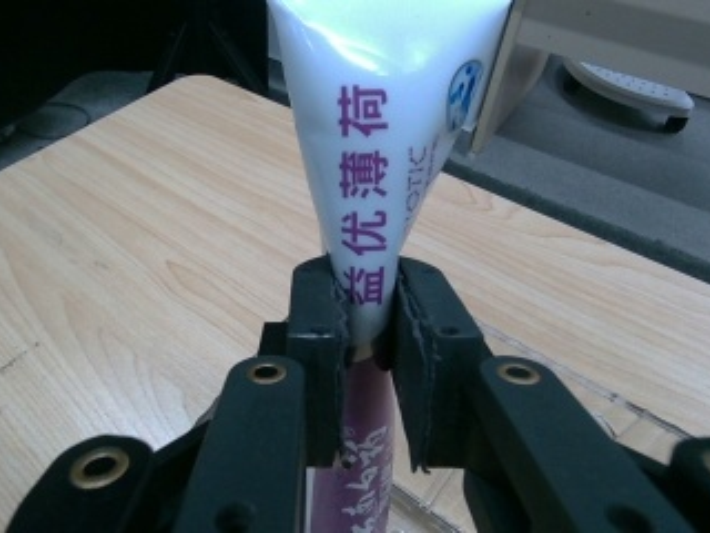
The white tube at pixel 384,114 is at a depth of 7.2 cm.
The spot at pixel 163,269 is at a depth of 27.7 cm.
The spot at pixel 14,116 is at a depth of 125.6 cm.
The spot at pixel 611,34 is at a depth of 108.1 cm.
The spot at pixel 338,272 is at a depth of 9.1 cm.
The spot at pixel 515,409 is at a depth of 6.3 cm.
